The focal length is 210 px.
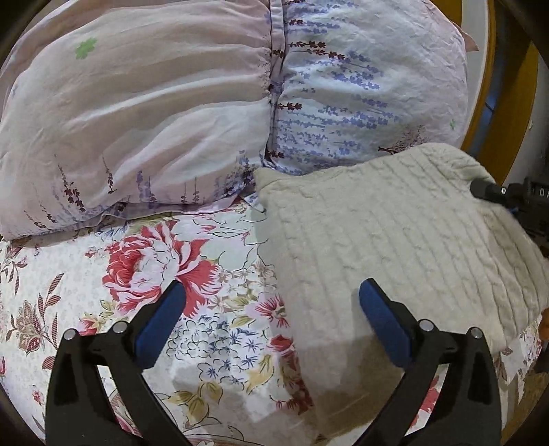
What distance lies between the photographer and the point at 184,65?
0.142 meters

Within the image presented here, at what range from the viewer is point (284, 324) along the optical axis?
14.8 cm

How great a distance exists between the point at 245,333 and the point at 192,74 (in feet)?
0.756

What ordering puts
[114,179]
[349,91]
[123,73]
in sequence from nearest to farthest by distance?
[123,73] < [114,179] < [349,91]

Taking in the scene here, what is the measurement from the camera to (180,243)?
194mm

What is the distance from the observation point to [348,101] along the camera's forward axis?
0.701ft

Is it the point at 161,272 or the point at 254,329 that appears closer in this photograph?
the point at 254,329

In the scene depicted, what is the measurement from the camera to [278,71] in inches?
8.55

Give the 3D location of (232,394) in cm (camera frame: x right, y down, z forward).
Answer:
(-2.8, 11.5, 10.7)

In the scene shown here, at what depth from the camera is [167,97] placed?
15.1cm

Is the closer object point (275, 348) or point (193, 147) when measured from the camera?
point (275, 348)

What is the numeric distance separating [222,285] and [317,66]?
0.841ft

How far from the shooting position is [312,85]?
204 mm

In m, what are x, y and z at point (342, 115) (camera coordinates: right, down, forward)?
(0.087, -0.136, 0.227)

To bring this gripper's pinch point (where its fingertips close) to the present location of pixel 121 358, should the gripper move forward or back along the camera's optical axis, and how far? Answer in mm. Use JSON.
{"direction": "back", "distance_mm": 84}

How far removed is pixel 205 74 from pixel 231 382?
0.856ft

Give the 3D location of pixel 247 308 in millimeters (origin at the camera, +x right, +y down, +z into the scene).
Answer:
(-20, 66, 155)

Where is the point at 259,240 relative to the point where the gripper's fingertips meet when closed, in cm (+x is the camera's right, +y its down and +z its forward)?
(-1.3, -1.9, 7.3)

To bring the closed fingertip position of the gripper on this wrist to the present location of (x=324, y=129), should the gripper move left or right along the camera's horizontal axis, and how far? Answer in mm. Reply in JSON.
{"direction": "right", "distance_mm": 64}

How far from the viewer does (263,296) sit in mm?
164

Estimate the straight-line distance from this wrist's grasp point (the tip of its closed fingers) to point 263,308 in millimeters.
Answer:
41

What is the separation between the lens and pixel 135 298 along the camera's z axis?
148 millimetres

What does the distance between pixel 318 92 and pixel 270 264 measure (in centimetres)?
20.0

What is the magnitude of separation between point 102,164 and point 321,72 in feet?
0.853

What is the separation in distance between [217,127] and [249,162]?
0.055 meters

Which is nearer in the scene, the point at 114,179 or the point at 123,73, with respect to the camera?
the point at 123,73

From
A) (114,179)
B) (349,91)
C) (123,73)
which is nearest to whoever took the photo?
(123,73)
